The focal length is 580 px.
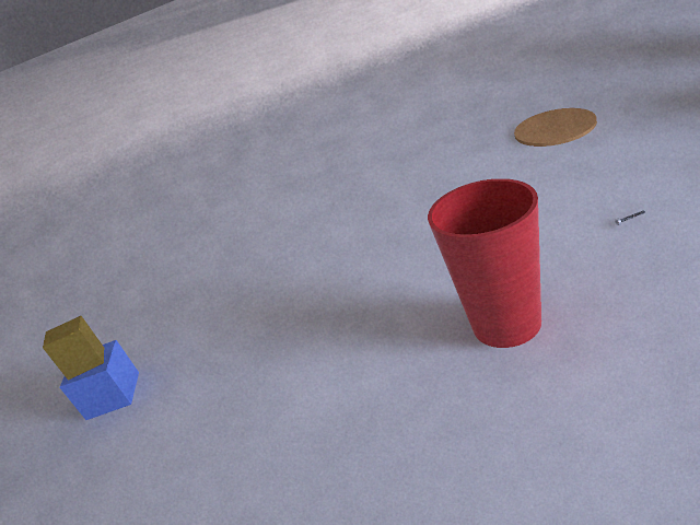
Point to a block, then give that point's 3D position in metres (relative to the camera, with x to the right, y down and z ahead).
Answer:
[73, 348], at (-0.225, 0.070, 0.475)

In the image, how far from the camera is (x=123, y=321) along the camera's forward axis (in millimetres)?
627

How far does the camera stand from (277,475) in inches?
15.38

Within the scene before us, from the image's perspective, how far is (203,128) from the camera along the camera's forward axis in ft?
3.817

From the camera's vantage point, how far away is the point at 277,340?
513 mm

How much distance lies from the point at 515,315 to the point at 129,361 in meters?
0.342

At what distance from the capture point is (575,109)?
0.700 metres

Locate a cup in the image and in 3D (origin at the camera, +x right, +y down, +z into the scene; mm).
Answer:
(493, 258), at (91, -2, 369)

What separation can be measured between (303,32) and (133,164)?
80.4 cm

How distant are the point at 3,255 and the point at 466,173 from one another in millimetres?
727

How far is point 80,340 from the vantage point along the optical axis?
47.4 centimetres

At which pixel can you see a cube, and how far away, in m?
(103, 384), 0.487 m

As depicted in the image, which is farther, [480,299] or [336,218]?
[336,218]

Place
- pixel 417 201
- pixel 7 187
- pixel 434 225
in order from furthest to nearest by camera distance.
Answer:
1. pixel 7 187
2. pixel 417 201
3. pixel 434 225

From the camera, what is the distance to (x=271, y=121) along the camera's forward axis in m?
1.058

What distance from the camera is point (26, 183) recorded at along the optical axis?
1.242 meters

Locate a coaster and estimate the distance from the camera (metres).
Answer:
(556, 127), 0.678 metres

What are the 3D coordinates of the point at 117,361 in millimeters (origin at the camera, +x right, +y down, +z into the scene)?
(-201, 86, 505)

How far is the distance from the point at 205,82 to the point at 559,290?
1.305m

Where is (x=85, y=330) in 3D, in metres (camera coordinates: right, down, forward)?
(-0.219, 0.057, 0.484)

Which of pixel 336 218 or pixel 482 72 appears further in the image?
pixel 482 72
